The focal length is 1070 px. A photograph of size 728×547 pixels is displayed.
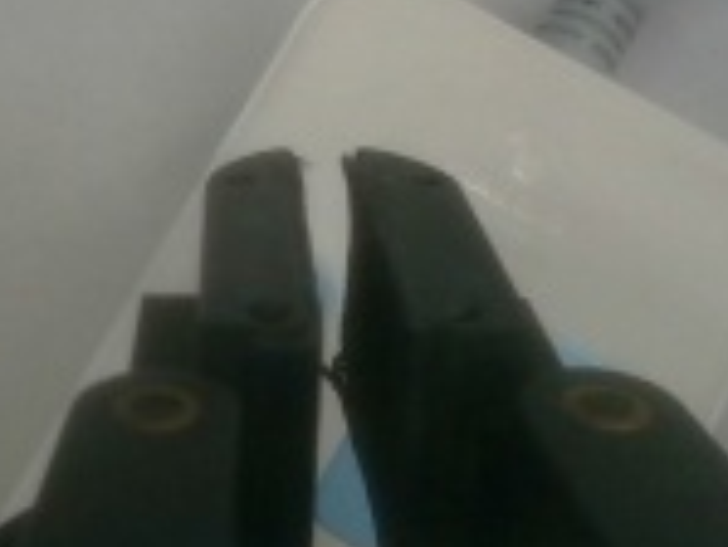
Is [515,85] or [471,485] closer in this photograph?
[471,485]

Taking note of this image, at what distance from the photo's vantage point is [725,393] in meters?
0.142

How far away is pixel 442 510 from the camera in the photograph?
0.080 metres

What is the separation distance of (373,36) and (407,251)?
6.4cm

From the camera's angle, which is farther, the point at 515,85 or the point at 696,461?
the point at 515,85

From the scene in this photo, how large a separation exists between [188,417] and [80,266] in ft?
0.323

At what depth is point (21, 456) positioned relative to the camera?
0.158 meters

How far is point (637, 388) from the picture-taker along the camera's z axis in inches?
2.96

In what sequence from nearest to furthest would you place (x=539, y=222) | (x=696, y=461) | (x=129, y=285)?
(x=696, y=461), (x=539, y=222), (x=129, y=285)

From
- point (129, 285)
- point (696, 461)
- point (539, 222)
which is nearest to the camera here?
point (696, 461)

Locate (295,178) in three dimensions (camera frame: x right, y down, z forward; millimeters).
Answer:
(-6, -9, 97)

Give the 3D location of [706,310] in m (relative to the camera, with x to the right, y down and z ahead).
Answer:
(0.043, 0.004, 0.142)

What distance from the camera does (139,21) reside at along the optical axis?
166 mm

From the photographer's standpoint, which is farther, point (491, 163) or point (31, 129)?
point (31, 129)

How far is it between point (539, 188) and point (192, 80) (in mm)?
59

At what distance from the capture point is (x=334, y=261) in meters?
0.120

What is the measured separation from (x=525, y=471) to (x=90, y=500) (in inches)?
1.11

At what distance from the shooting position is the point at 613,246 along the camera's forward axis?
14.2 centimetres

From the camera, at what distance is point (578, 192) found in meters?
0.142

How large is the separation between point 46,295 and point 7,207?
0.015m

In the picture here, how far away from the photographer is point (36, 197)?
0.161m

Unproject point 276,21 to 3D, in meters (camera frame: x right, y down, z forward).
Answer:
(-0.014, -0.041, 0.169)

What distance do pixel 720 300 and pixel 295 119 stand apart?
0.059m
